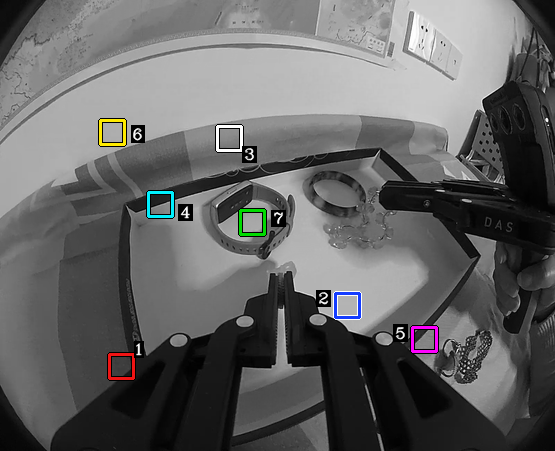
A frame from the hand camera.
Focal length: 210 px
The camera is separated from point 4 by 17 cm.
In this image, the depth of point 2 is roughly 14 cm.
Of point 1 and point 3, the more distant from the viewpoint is point 3.
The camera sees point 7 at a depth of 18 cm.
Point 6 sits 16 cm from the camera.
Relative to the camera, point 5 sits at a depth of 13 cm.
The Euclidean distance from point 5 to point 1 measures 23 cm.
